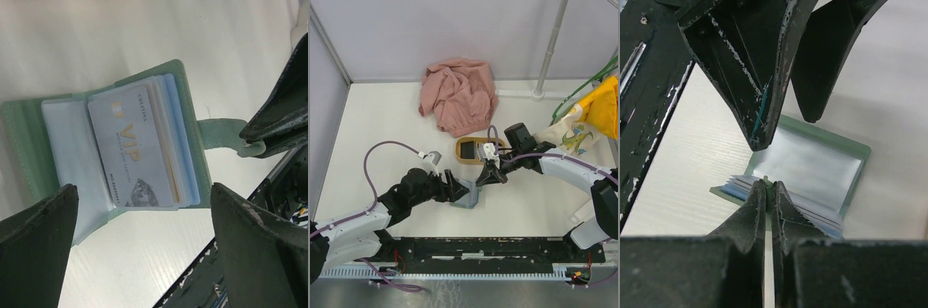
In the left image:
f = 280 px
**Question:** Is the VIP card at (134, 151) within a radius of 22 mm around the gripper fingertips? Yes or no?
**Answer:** no

